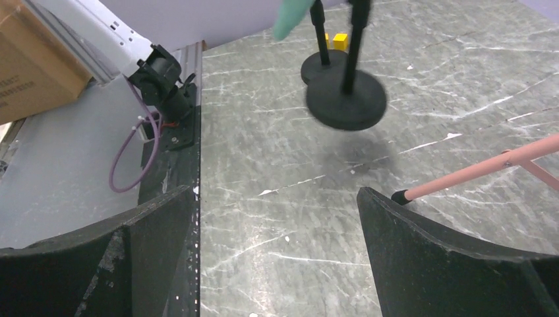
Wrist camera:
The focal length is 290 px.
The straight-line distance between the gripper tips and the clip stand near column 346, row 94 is 0.277 m.
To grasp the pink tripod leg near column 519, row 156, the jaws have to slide right.
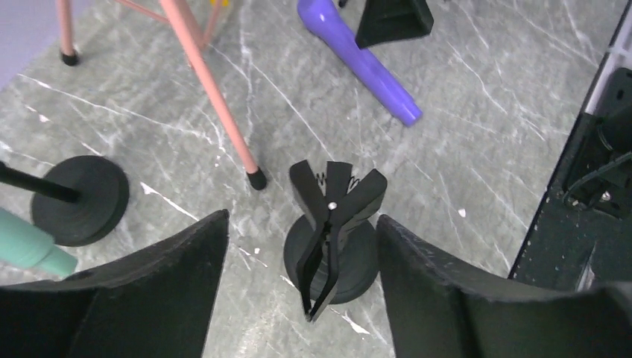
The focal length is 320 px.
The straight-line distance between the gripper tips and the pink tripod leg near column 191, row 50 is 0.223 m.
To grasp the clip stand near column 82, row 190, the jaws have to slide left.
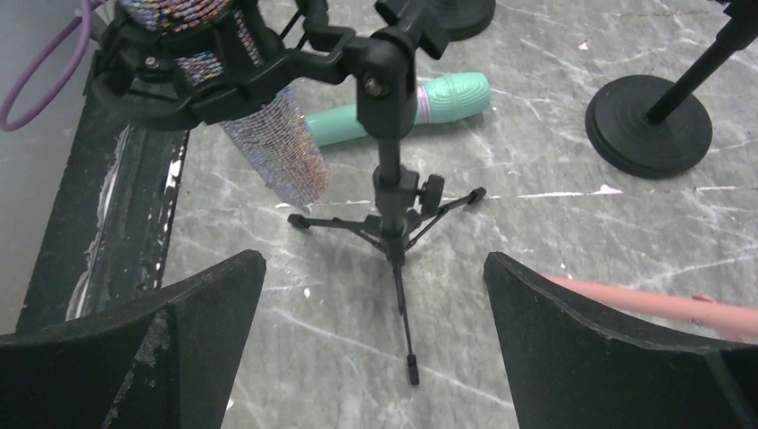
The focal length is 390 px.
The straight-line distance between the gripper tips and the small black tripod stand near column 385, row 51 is 0.075 m.
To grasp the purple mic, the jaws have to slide left.
